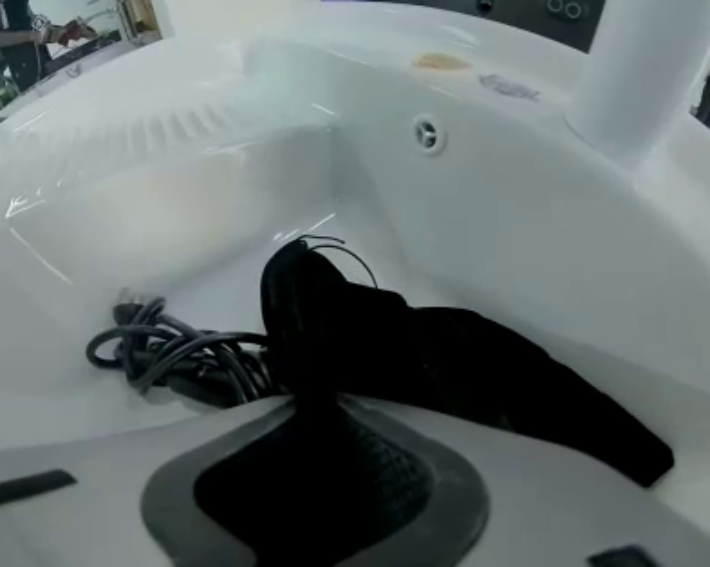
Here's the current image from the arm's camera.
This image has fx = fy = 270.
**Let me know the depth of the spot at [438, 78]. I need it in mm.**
around 141 mm

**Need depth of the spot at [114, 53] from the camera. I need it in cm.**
around 32.7 cm

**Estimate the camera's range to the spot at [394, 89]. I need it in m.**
around 0.159 m

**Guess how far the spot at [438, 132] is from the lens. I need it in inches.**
around 6.0 in

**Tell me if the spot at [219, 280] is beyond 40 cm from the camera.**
no

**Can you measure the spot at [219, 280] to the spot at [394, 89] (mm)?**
around 200 mm

